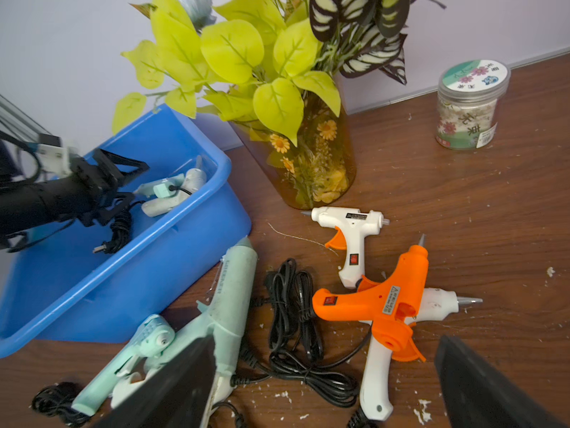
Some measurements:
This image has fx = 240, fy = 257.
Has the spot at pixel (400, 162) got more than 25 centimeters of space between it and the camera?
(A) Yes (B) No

(A)

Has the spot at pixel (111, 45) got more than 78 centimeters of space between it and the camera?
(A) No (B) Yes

(A)

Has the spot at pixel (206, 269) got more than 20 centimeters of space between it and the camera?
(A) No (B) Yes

(B)

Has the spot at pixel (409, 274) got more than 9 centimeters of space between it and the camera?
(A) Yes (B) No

(A)

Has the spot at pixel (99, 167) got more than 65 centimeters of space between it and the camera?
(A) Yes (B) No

(B)

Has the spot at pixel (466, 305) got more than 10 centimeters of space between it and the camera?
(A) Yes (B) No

(A)

